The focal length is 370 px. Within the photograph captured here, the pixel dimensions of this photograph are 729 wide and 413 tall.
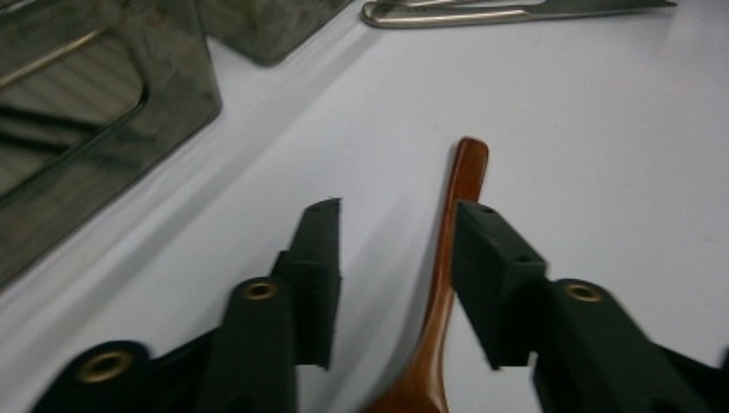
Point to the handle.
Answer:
(447, 258)

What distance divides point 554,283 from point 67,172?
15.4 centimetres

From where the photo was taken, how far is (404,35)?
22.8 cm

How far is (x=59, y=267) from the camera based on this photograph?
14.0 cm

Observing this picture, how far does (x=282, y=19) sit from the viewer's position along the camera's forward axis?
187 millimetres

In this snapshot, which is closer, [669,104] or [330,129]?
[330,129]

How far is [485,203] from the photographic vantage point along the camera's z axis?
6.93 inches

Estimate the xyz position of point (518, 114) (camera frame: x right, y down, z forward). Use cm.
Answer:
(8.5, -5.1, 20.6)

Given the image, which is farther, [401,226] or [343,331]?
[401,226]

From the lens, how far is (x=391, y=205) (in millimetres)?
170

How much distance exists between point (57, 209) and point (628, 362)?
0.170 metres

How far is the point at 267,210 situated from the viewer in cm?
16.1

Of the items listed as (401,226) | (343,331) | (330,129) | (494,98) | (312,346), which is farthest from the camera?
(494,98)

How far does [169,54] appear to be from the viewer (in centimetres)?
13.9

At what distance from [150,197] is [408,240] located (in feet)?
0.367

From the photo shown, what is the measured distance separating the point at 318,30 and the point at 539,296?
200 millimetres

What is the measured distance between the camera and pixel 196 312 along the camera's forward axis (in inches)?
5.44

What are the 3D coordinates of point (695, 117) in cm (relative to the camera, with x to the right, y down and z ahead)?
(19.8, -5.3, 22.2)
